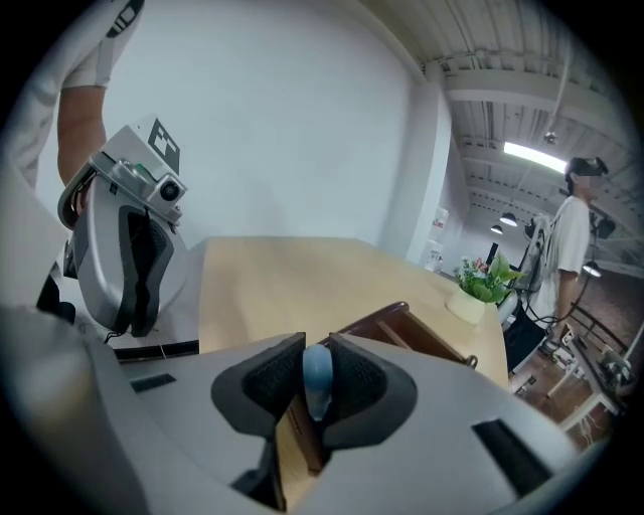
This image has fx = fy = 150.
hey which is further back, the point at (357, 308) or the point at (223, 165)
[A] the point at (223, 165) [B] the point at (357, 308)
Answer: A
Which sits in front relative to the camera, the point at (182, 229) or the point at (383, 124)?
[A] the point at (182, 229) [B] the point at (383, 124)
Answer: A
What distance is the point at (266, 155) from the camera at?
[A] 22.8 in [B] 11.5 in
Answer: A
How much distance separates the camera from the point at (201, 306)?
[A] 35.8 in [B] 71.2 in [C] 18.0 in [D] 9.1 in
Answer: D
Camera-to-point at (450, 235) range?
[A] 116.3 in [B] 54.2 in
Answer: A
